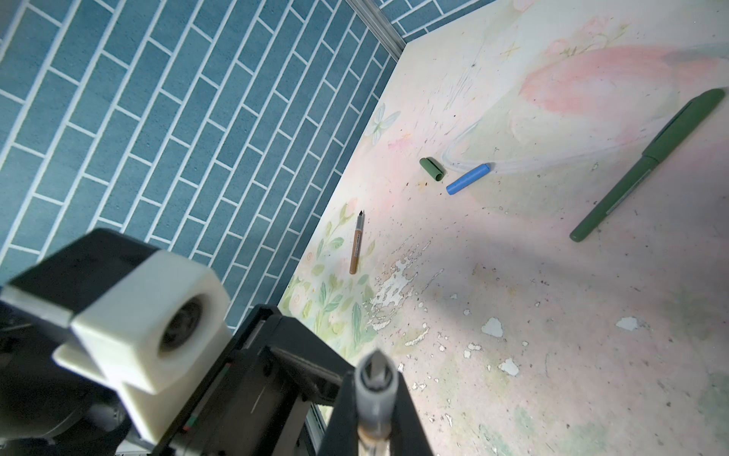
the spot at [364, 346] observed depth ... 38.3 cm
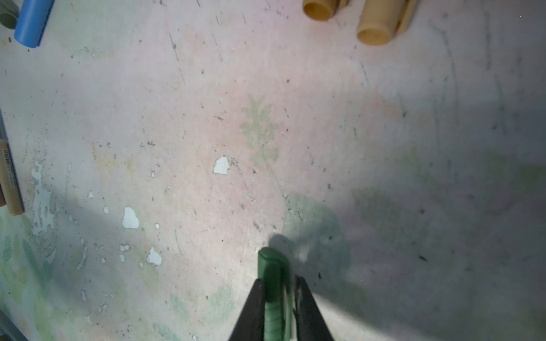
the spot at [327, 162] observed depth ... 9.0 cm
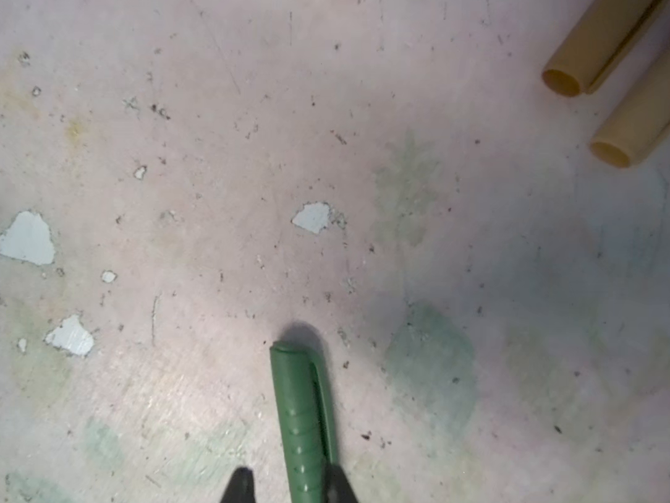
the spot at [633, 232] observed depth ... 14.7 cm
